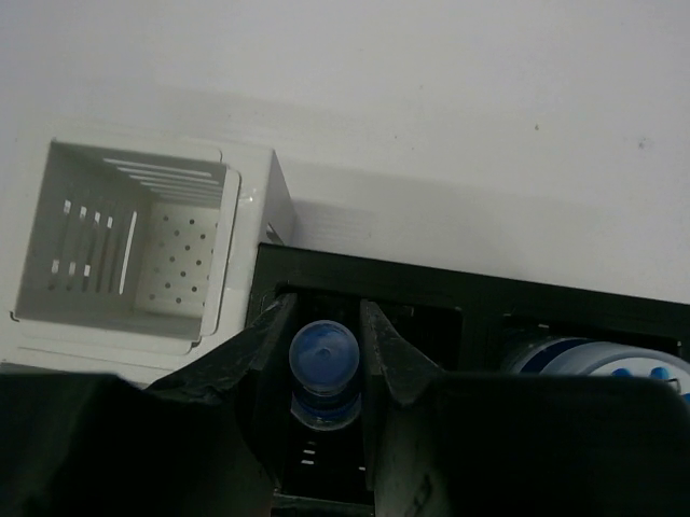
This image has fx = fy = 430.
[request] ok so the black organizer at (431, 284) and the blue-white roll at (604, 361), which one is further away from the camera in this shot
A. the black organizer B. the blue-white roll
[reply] A
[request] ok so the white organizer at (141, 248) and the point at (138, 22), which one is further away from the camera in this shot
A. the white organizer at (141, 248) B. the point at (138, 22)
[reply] B
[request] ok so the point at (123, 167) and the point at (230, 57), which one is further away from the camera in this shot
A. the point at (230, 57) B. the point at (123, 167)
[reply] A
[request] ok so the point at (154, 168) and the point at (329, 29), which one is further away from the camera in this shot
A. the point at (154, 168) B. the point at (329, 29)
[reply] B
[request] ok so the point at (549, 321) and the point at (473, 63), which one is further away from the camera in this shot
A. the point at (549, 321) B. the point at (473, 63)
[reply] B
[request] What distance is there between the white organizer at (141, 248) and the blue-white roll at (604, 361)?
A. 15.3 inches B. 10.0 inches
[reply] B
